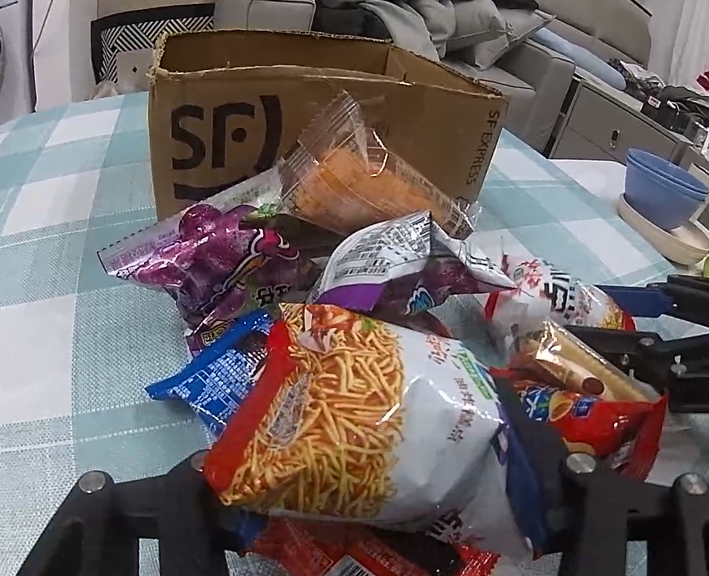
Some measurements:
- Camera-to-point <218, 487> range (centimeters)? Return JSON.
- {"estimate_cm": 7.3}
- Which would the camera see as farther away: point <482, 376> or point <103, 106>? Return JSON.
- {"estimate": "point <103, 106>"}
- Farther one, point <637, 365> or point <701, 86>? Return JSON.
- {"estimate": "point <701, 86>"}
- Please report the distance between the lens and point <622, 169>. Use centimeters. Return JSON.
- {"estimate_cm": 81.9}
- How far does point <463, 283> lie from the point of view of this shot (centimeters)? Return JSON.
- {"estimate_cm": 16.1}
